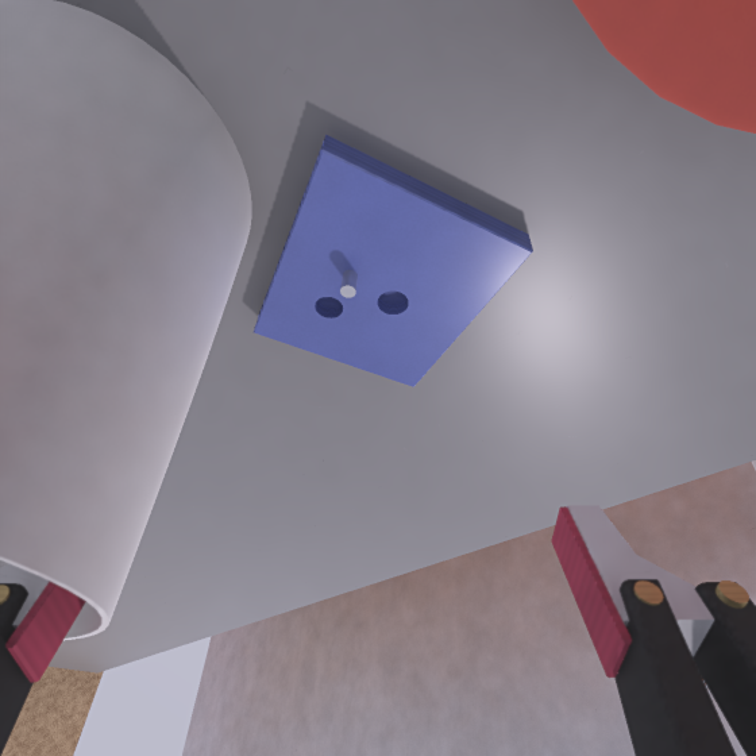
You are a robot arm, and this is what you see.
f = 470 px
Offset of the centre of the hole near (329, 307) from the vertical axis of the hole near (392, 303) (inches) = 1
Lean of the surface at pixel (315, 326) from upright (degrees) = 90
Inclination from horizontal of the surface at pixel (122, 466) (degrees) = 90
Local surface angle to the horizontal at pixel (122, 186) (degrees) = 89
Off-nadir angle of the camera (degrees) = 50
